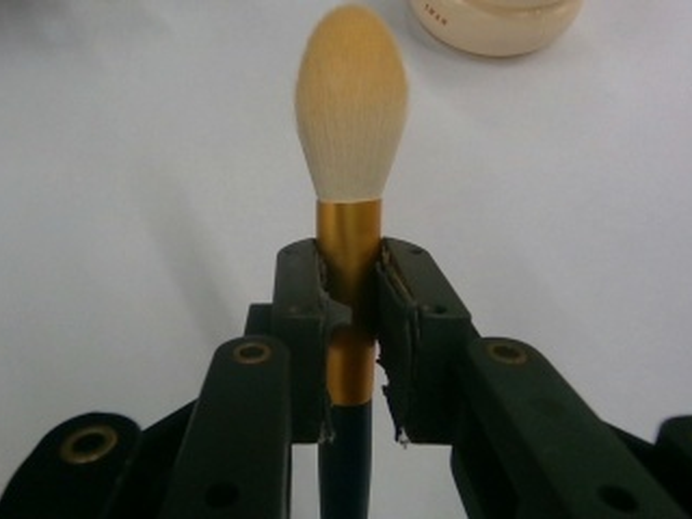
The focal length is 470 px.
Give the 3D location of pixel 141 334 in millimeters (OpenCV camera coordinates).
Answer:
(-90, 33, 201)

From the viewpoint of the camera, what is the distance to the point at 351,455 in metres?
0.093

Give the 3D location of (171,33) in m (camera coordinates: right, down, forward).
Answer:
(-0.107, -0.139, 0.279)

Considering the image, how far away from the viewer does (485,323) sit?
8.54 inches

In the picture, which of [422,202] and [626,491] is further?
[422,202]

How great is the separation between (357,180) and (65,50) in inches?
10.64

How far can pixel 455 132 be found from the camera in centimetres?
26.3

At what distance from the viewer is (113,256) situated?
0.704ft

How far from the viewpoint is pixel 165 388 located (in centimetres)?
19.3

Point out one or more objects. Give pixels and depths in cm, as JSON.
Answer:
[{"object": "makeup brush", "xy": [347, 217], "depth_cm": 8.8}]

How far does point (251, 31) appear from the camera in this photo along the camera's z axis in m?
0.285

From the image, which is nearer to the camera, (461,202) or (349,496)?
(349,496)

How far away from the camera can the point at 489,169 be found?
10.00 inches

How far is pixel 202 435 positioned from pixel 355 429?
46 mm

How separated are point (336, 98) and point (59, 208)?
0.200 metres

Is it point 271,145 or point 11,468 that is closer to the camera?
point 11,468

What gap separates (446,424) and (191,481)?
4.4 centimetres

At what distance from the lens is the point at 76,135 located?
241 millimetres
